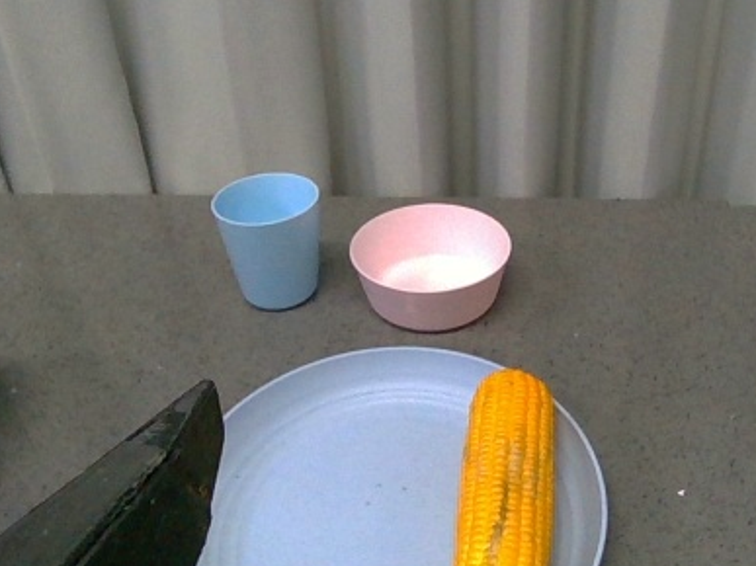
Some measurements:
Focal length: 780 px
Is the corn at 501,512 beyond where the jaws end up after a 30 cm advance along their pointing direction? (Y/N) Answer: N.
